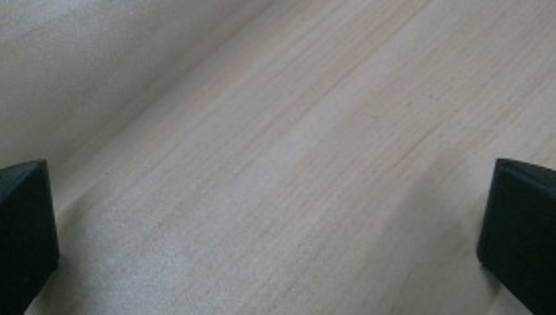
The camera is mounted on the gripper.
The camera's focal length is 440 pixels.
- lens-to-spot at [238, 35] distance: 5.9 in
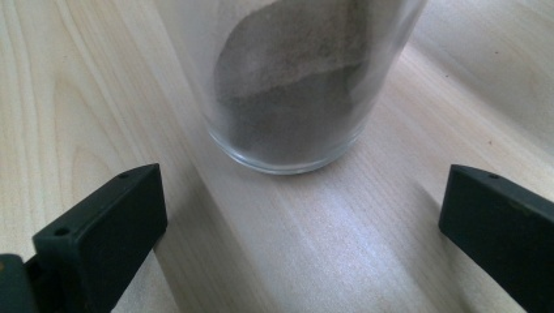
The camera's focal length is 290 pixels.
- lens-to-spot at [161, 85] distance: 6.2 in
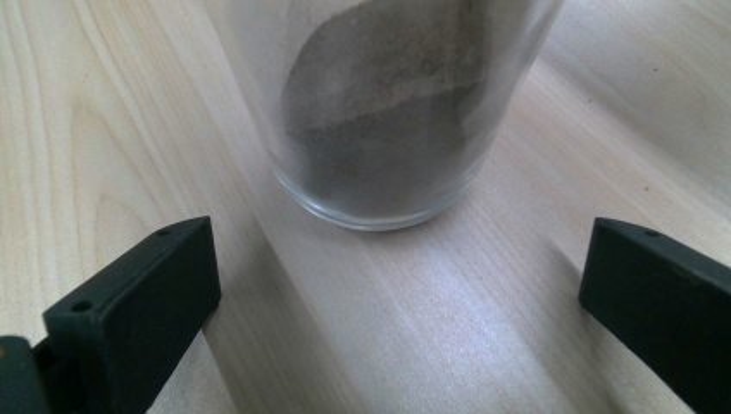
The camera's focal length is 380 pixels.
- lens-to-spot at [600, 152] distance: 5.6 in
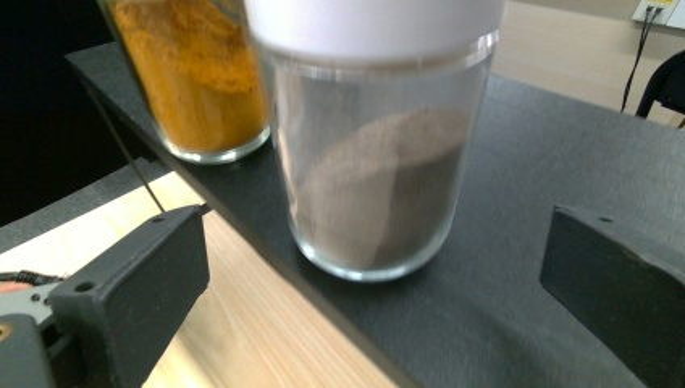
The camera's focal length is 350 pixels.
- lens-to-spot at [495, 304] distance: 4.9 in
